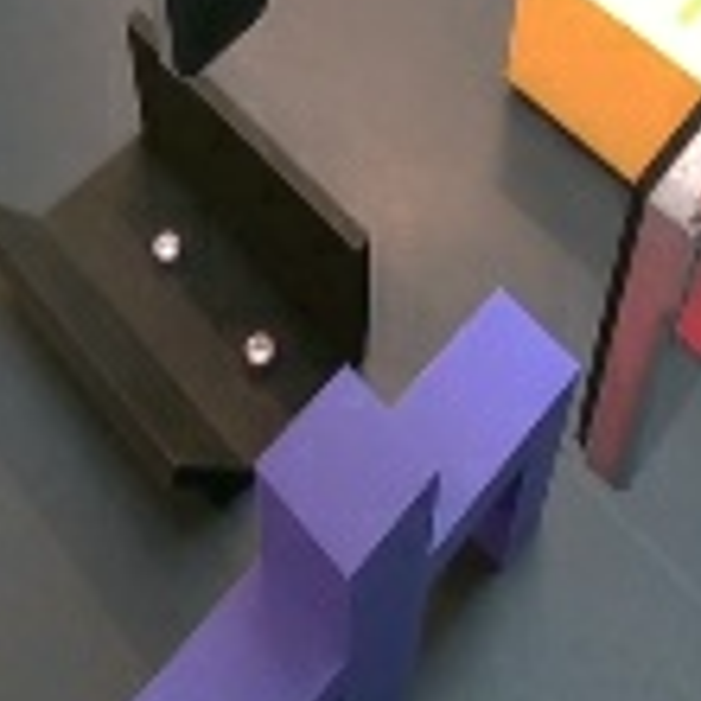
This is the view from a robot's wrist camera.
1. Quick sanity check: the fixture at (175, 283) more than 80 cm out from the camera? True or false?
False.
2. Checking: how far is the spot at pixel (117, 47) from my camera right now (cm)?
43.3 cm.
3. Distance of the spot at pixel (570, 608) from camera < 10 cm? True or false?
False.
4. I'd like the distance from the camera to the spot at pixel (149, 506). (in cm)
33.2 cm.
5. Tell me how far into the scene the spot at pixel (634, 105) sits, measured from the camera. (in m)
0.376 m.
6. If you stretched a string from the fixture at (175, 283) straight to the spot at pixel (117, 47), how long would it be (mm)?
109 mm.
